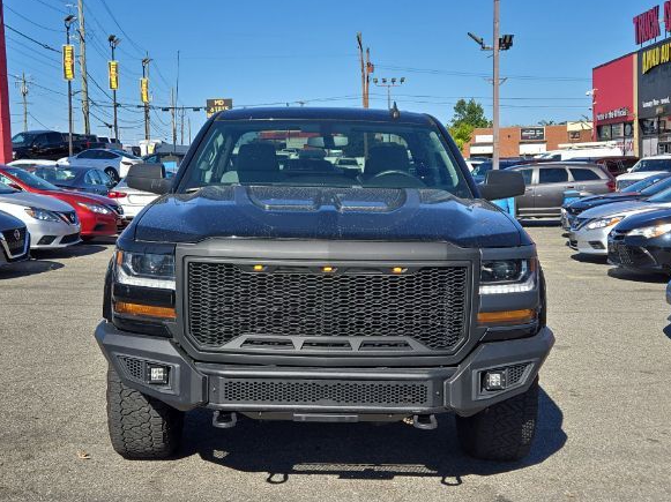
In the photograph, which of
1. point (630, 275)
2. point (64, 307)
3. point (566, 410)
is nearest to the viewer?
point (566, 410)

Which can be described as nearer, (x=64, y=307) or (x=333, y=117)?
(x=333, y=117)

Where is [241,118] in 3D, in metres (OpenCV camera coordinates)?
(-0.61, -0.86, 5.36)

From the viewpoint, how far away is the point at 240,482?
3.98 m

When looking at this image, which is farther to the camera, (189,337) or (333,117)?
(333,117)

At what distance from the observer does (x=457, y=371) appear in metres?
3.50

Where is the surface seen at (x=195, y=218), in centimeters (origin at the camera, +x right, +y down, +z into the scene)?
(-63, -15, 372)

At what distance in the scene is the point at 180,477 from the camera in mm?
4014

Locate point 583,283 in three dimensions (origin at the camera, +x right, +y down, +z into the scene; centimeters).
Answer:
(336, 44, 1124)

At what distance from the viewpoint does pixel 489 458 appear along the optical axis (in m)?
4.21

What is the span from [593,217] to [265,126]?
9.45 m

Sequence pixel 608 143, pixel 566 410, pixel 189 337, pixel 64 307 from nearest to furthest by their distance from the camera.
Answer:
pixel 189 337 → pixel 566 410 → pixel 64 307 → pixel 608 143

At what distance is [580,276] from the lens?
1198 centimetres

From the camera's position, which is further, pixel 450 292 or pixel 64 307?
pixel 64 307

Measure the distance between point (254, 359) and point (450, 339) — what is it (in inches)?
33.0

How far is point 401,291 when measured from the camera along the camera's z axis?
11.5 ft

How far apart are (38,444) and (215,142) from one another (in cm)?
203

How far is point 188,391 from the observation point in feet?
11.4

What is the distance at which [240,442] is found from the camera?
14.9 feet

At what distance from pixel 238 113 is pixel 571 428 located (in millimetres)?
2864

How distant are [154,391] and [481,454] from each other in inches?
66.6

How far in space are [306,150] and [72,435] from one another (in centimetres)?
214

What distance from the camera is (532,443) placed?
4.51 m
